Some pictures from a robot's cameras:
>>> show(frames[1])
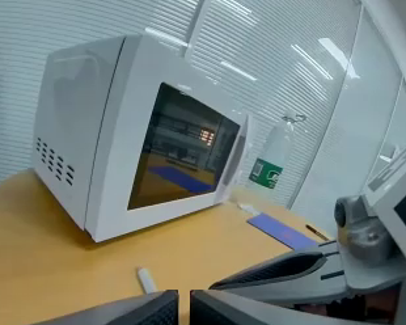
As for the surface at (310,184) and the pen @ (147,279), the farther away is the surface at (310,184).
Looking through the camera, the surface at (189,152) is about 313 mm away.
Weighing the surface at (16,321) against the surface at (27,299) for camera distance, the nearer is the surface at (16,321).
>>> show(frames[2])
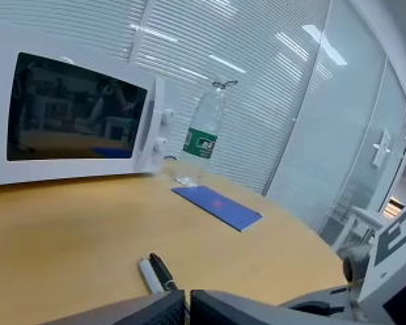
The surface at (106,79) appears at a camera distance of 336 mm.
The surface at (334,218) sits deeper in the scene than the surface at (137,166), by 1584 mm.
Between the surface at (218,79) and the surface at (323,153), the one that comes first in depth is the surface at (218,79).
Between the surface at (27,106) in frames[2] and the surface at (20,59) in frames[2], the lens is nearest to the surface at (20,59) in frames[2].
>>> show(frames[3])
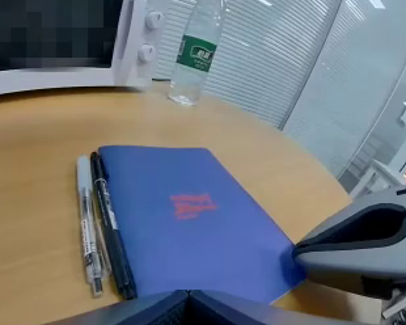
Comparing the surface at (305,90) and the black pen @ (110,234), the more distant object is the surface at (305,90).
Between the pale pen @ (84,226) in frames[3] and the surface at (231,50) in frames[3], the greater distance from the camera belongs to the surface at (231,50) in frames[3].
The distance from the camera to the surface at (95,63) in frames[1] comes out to 205 mm.
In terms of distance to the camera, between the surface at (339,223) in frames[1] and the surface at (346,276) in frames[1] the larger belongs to the surface at (339,223) in frames[1].
